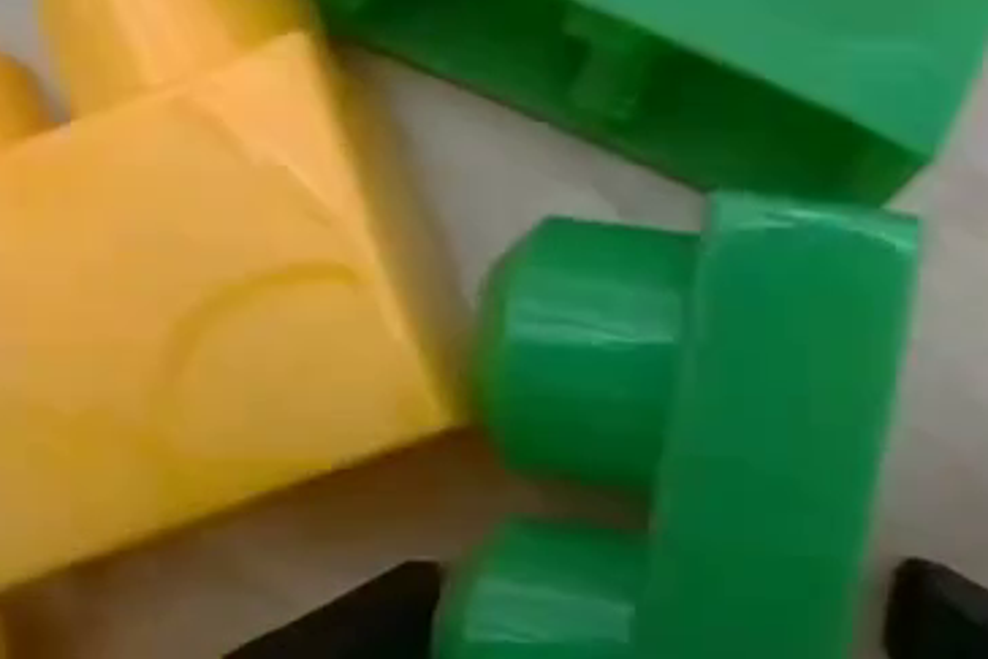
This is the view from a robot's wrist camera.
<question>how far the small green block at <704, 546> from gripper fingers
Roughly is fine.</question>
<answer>3 centimetres.</answer>
